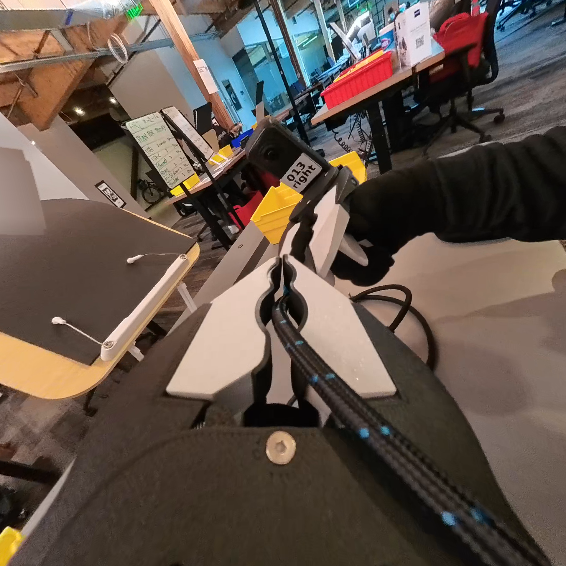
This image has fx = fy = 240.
From the camera, how far is the spot at pixel <210, 85>? In inches, please. Answer in JSON. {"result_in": 149.5}
Please verify whether the lens is less than 4 inches from the spot at pixel <149, 462>. Answer in JSON. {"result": true}
closer to camera: the spot at pixel <114, 231> or the spot at pixel <379, 228>? Answer in JSON. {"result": "spot at pixel <379, 228>"}
Need depth of the spot at pixel <238, 190> from the camera. In inches, please. Answer in JSON. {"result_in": 114.8}
Find the depth of the spot at pixel <309, 210>. In inches, please. Answer in JSON. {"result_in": 9.5}
